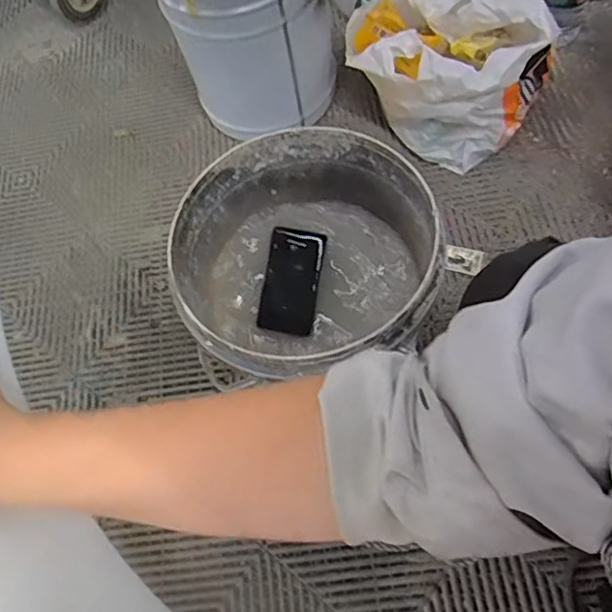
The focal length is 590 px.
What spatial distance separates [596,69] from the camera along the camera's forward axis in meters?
1.030

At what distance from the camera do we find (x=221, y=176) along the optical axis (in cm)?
68.0

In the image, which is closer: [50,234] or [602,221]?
[602,221]

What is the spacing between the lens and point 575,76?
3.416ft

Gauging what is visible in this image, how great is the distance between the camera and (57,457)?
0.332m

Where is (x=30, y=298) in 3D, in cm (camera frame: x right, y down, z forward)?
(-49.4, -1.4, 102.8)

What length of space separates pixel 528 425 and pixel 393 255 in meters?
0.507

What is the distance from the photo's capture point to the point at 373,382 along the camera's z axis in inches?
13.92

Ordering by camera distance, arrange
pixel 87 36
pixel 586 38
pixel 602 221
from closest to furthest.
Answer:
pixel 602 221
pixel 586 38
pixel 87 36

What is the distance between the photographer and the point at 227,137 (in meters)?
1.113

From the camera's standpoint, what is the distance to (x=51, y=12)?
125.9 centimetres

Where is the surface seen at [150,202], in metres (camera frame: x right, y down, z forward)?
(-0.294, -0.195, 1.086)

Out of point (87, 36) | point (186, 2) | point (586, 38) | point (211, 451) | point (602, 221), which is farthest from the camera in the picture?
point (87, 36)

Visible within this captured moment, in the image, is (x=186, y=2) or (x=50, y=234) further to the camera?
(x=50, y=234)

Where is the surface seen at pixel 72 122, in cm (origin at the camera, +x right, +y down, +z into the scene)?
(-48.3, -37.9, 117.5)

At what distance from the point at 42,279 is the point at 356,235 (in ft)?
2.020

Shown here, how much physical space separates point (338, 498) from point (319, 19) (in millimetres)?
824

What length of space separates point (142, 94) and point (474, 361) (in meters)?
1.097

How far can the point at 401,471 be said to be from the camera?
32.2 centimetres

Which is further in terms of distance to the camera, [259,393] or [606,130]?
[606,130]

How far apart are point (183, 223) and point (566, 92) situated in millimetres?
761

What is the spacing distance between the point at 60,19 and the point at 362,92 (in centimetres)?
70.9

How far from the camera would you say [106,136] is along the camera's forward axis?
1.158m
